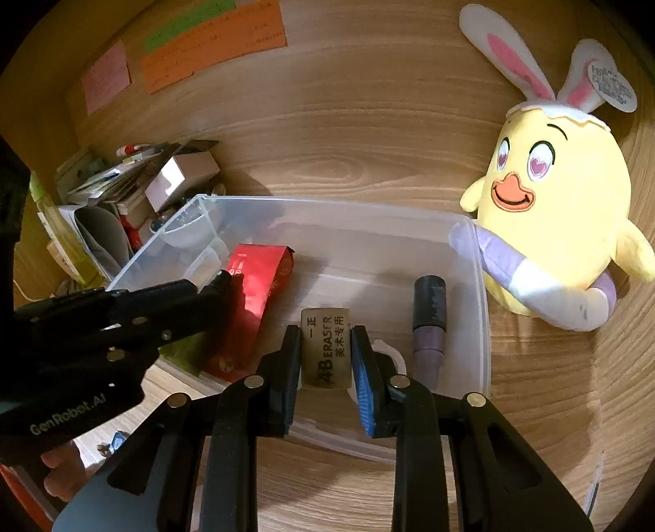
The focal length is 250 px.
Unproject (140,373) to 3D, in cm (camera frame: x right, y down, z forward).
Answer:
(-6.1, 3.4, 6.3)

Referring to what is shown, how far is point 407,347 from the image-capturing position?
0.576 ft

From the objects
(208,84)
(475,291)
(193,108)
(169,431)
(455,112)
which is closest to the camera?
(169,431)

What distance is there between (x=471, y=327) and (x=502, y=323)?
96mm

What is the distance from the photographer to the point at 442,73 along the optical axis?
0.535 ft

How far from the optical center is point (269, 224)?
230 millimetres

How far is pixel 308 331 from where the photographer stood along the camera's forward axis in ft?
0.389

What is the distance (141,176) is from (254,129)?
14.4 cm

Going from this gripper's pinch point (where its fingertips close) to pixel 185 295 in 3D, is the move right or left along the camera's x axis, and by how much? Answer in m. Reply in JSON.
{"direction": "left", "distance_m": 0.080}

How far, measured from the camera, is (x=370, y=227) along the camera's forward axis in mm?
198

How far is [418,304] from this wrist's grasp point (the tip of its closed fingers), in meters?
0.087

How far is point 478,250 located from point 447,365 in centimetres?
7.8

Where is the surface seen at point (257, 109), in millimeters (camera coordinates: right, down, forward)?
(-73, -180, 233)

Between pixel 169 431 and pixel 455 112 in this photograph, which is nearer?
pixel 169 431

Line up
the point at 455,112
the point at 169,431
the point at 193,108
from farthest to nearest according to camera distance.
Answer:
the point at 193,108 > the point at 455,112 > the point at 169,431

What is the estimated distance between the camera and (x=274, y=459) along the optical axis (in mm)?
131

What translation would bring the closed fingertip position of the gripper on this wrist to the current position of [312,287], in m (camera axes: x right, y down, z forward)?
(-0.010, -0.022, 0.103)

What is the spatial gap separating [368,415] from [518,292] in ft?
0.389

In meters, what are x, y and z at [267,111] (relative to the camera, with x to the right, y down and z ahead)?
(-0.060, -0.176, 0.234)

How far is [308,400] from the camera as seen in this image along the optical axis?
15.9 centimetres

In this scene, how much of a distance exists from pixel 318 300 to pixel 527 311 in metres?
0.176

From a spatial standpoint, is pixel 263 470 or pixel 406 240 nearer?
pixel 263 470

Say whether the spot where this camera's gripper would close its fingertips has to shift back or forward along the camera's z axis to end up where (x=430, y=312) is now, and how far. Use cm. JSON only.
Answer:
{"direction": "forward", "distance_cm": 3.8}

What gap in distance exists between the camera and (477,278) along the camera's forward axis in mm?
126

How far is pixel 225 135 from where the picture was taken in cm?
26.2

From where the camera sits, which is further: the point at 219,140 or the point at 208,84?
the point at 219,140

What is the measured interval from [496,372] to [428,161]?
0.703ft
